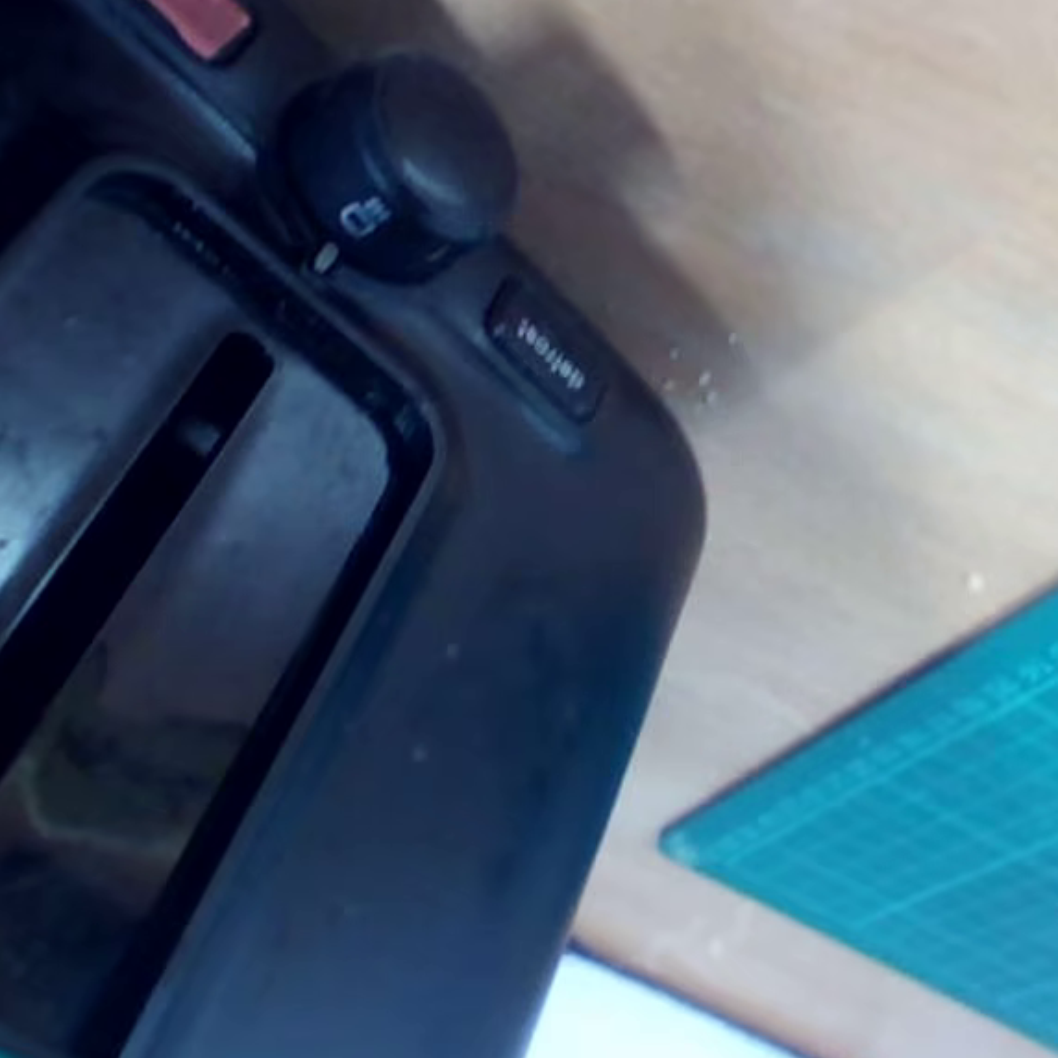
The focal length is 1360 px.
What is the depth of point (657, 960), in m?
0.648
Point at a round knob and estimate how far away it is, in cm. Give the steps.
Pixel: (396, 163)
Endpoints: (296, 223), (491, 111)
Apparent size = √((491 − 296)² + (223 − 111)²) = 225 px
True size ≈ 4.1 cm
Distance = focal length × true size ÷ apparent size = 1360 × 4.1 ÷ 225 = 24.8 cm
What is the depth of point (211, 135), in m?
0.235
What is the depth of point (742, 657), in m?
0.445
